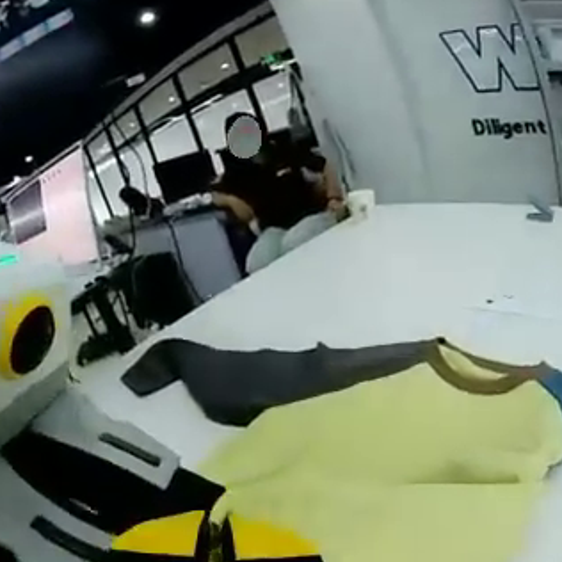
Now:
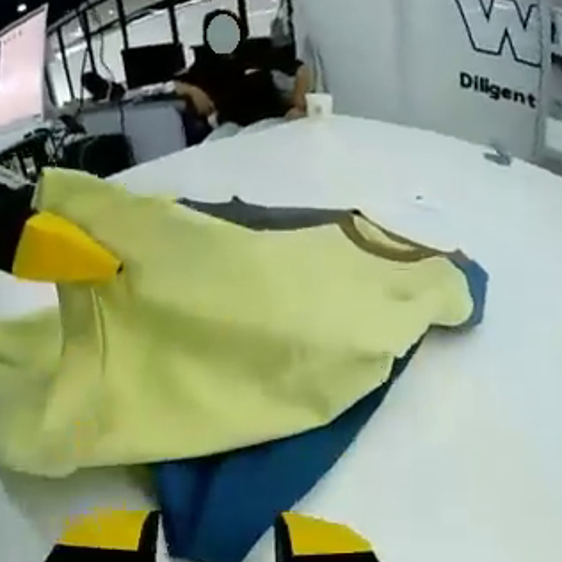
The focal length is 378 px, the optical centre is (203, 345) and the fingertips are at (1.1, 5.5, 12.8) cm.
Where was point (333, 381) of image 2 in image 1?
out of view
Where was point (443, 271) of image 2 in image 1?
[537, 399]
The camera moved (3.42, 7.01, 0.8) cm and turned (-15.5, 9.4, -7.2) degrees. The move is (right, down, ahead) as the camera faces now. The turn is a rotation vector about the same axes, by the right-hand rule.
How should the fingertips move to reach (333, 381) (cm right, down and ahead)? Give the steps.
In image 1: out of view, so can't triangulate
Depth by eye ≈ 18.0 cm
Right of the camera ≈ 6.5 cm
Down from the camera ≈ 1.8 cm
From the fingertips = (right, down, depth) − fingertips = (6.5, 1.8, 18.0) − (1.1, 5.5, 12.8) = (5.4, -3.7, 5.2) cm
Between the fingers? no
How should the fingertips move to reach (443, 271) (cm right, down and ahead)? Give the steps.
In image 1: (537, 399)
Lens distortion: too large to triangulate
Depth by eye ≈ 25.4 cm
Right of the camera ≈ 19.2 cm
Down from the camera ≈ -5.9 cm
From the fingertips = (right, down, depth) − fingertips = (19.2, -5.9, 25.4) − (1.1, 5.5, 12.8) = (18.1, -11.4, 12.6) cm
Between the fingers? no
